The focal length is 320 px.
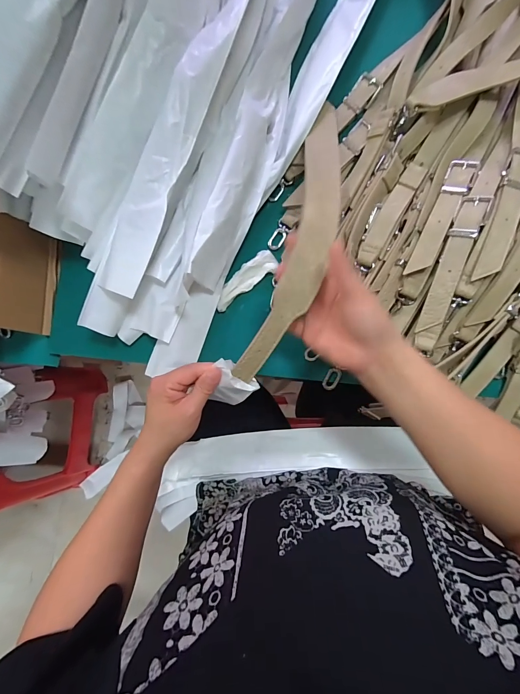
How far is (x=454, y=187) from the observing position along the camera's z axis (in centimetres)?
37.6

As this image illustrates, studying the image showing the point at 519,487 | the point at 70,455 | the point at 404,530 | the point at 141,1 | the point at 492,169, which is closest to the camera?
the point at 404,530

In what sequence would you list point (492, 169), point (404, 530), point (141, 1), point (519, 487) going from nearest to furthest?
1. point (404, 530)
2. point (519, 487)
3. point (141, 1)
4. point (492, 169)

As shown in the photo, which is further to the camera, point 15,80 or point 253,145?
point 253,145

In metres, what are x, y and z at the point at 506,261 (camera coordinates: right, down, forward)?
(0.263, -0.091, 0.339)

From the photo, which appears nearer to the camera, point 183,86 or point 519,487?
point 519,487

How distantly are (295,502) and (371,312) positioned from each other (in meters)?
0.170

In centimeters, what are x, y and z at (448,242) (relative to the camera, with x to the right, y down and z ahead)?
(21.0, -11.5, 35.3)

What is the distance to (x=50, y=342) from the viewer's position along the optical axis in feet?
1.357

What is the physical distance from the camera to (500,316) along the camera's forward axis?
0.352 m

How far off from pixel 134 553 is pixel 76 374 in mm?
793

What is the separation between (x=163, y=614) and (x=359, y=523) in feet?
0.469

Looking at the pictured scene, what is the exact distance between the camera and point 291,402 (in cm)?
96.4

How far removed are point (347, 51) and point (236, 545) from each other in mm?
588

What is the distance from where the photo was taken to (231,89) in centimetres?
38.0

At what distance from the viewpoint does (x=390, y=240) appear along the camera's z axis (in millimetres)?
380

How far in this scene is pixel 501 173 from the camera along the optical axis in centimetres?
36.3

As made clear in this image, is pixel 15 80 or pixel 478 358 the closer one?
pixel 15 80

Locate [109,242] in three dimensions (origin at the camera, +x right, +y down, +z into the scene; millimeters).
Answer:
(-167, -116, 353)

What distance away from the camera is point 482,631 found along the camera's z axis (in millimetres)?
164

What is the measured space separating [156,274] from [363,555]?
335mm

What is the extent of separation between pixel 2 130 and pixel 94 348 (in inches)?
9.06

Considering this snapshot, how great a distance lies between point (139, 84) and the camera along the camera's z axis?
1.078 feet
